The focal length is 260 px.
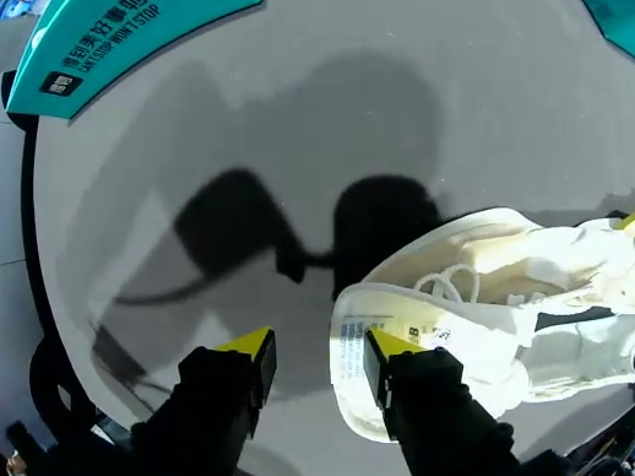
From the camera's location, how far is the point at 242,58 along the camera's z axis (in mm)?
173

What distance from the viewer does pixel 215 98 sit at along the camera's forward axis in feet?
0.60

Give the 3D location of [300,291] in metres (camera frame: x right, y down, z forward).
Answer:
(-0.012, 0.039, 0.189)

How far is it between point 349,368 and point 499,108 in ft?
0.66

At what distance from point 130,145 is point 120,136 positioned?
0.091ft

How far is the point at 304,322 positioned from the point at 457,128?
0.596ft

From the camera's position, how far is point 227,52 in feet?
0.57

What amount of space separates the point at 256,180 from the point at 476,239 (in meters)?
0.16

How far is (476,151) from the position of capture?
0.15m

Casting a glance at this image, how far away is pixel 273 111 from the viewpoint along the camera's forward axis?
0.572 feet

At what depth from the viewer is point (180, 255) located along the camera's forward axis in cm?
21.1

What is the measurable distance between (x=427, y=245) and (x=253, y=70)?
0.19 meters

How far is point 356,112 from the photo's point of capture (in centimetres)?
16.3

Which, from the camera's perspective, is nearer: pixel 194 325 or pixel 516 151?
pixel 516 151

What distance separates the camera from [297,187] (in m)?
0.18

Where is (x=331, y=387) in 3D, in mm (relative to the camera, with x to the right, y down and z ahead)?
(11, 128, 197)

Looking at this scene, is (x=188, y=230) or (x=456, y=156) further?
(x=188, y=230)

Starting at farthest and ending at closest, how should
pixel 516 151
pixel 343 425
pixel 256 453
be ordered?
pixel 256 453 > pixel 343 425 > pixel 516 151

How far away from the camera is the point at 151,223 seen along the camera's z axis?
0.21 meters

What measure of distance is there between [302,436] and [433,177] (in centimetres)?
27.2

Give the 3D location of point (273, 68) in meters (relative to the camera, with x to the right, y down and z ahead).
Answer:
(-0.036, -0.132, 0.169)

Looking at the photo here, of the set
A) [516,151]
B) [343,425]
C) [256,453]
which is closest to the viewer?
[516,151]

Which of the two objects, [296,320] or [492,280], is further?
[296,320]
